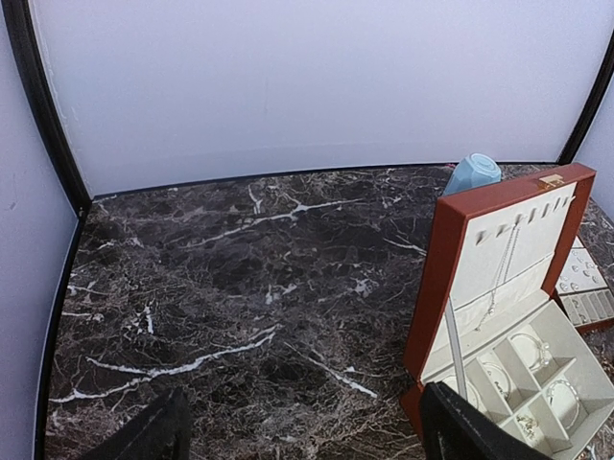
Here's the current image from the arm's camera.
The z-distance from the camera to the surface at column 345, row 385 is 12 inches.
The surface at column 74, row 287 has a depth from the camera of 15 inches.
Of the two, the surface at column 291, row 152 and the surface at column 168, row 252, the one nearest the camera is the surface at column 168, row 252.
